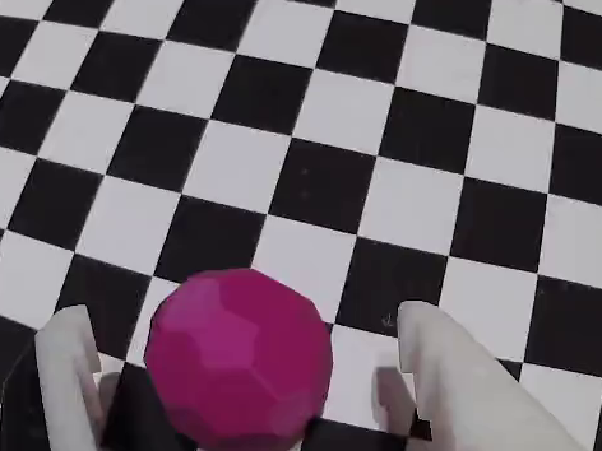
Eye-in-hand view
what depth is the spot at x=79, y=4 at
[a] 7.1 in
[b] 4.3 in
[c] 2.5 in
a

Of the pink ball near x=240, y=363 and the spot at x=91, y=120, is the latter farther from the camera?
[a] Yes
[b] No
a

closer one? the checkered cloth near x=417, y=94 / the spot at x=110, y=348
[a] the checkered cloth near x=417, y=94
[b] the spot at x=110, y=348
b

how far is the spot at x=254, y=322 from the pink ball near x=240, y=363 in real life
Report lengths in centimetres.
0.7 cm

